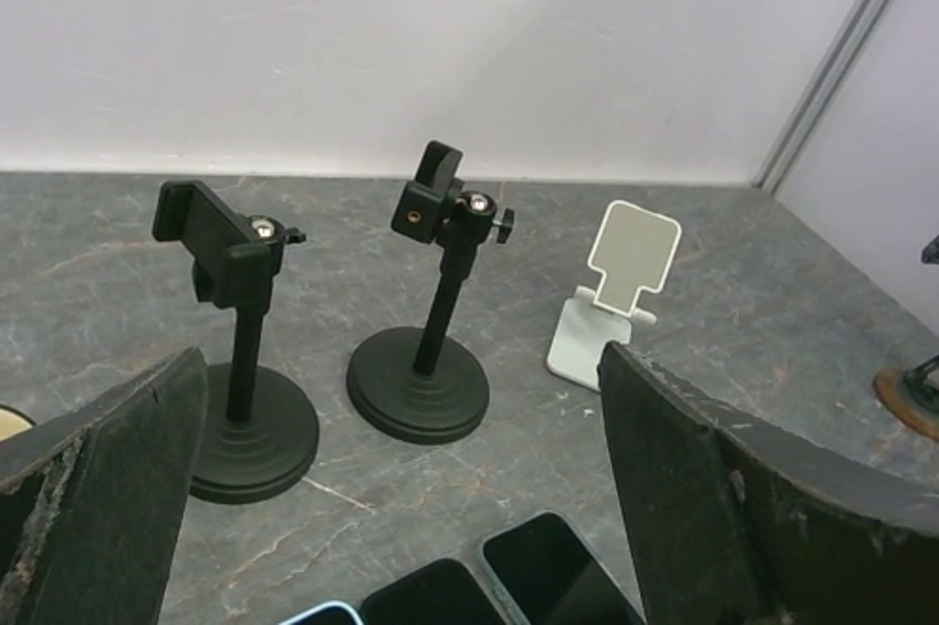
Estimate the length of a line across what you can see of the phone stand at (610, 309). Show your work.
Physical size ≈ 16.0 cm
Edges: (578, 382), (654, 212)
Size in the image = sqrt((654 - 578)^2 + (382 - 212)^2) = 186 px
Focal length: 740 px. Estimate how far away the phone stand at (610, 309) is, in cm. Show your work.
Distance from the camera = focal length * physical size / size in the image = 740 * 16.0 / 186 = 63.7 cm
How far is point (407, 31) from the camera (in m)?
0.77
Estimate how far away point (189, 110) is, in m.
0.74
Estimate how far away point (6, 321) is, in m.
0.54
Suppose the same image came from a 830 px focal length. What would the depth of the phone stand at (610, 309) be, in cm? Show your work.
Distance from the camera = focal length * physical size / size in the image = 830 * 16.0 / 186 = 71.4 cm
